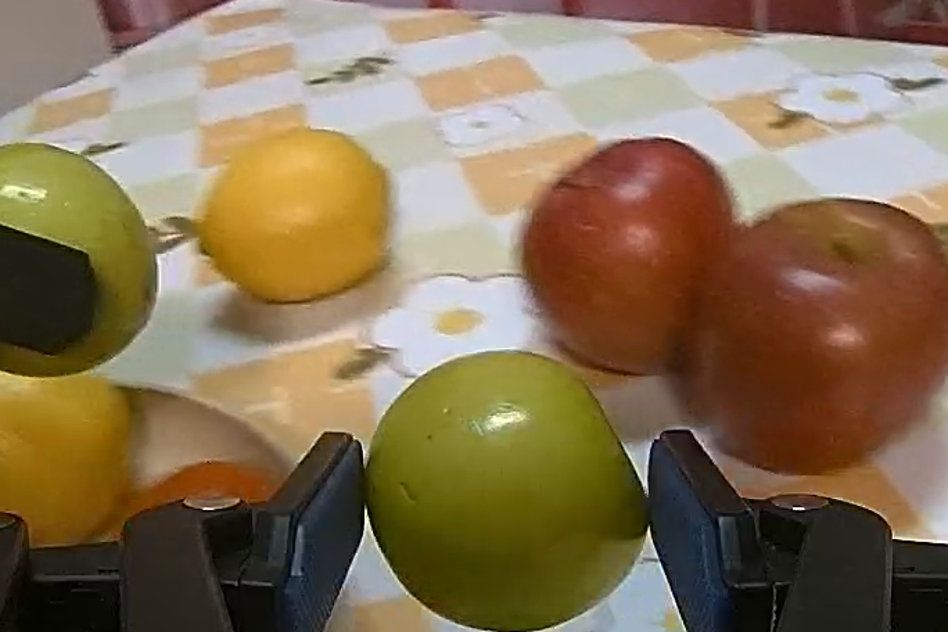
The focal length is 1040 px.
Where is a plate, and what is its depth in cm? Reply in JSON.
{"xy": [173, 430], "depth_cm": 25.3}
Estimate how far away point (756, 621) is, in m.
0.10
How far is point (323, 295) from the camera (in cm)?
33.3
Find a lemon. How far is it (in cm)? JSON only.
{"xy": [295, 216], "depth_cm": 31.7}
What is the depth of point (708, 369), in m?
0.23
